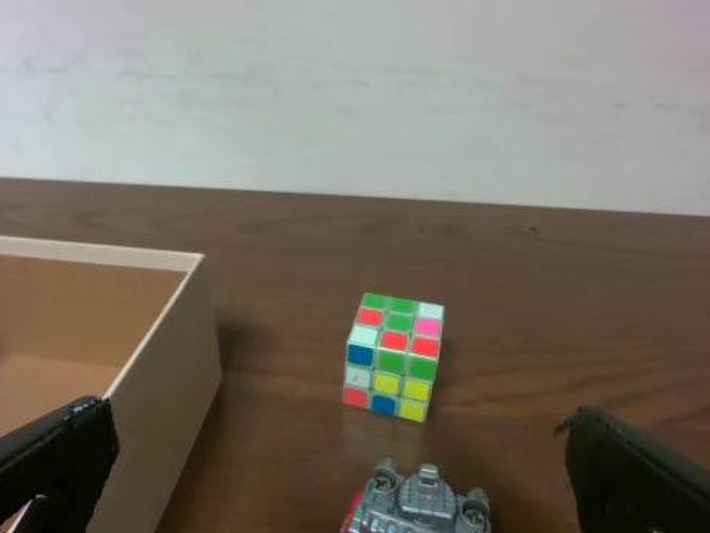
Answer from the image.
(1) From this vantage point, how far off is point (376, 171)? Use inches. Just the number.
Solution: 24.0
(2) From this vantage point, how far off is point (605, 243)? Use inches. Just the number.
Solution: 21.3
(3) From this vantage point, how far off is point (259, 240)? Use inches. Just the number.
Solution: 20.1
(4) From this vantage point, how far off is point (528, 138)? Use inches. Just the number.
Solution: 22.9
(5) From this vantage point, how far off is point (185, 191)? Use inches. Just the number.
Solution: 24.2
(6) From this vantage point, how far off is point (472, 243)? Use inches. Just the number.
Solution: 20.8
